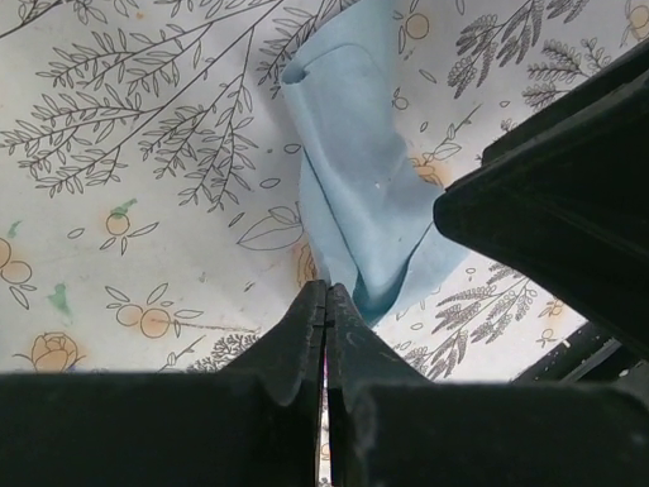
1. What's the range from the camera to the spot at pixel [205, 216]? Use a full sentence.
The picture puts the spot at pixel [205, 216] at a depth of 0.186 m.
2. Depth ordering question: the spot at pixel [405, 364] in front of the spot at pixel [407, 246] relative to the camera?
yes
3. Please tell me the depth of the spot at pixel [180, 396] as seen from the camera. Use a full sentence.
The spot at pixel [180, 396] is at a depth of 0.034 m.
4. Which one is less deep in the scene, the spot at pixel [284, 156] or the spot at pixel [494, 291]? Use a full sentence.
When the spot at pixel [284, 156] and the spot at pixel [494, 291] are compared by distance to the camera, the closer is the spot at pixel [284, 156].
